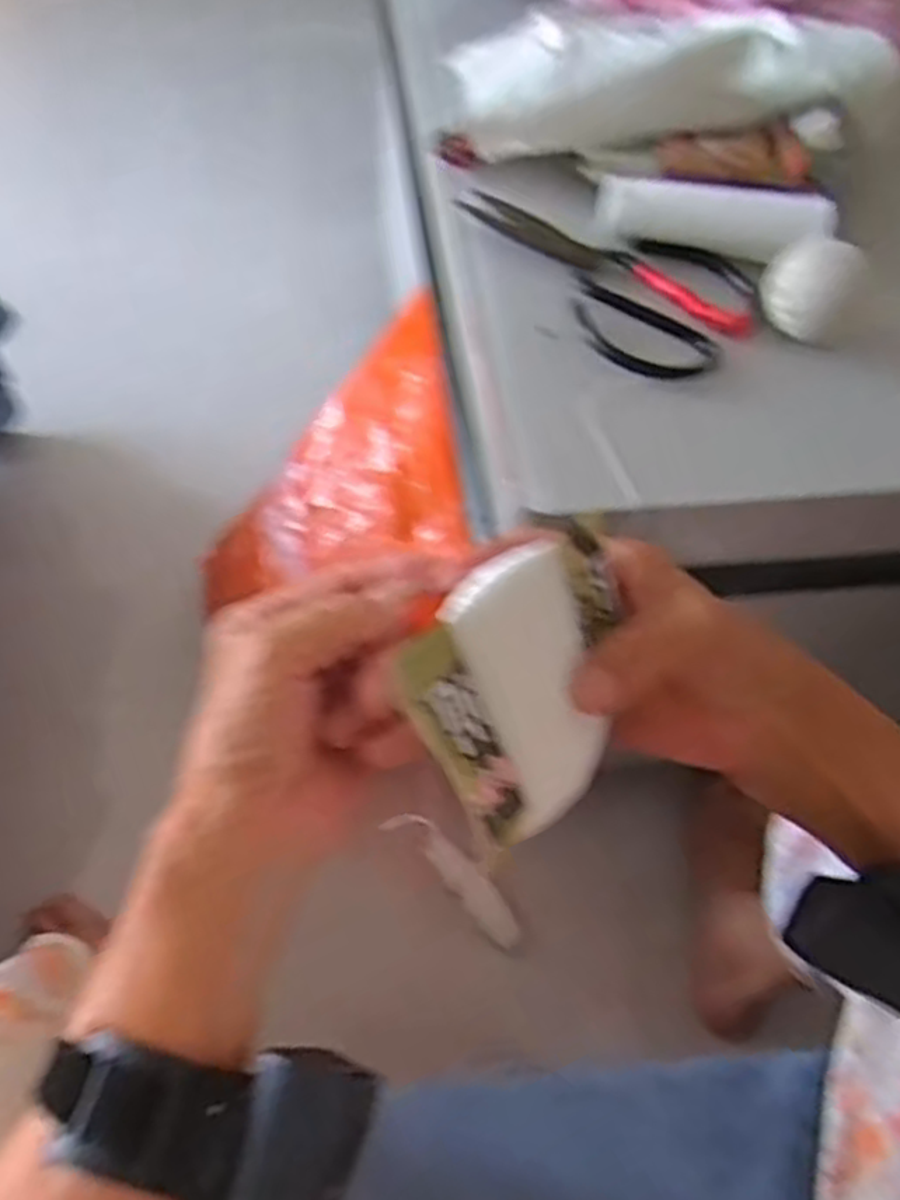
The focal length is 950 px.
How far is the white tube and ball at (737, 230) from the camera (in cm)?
56.7
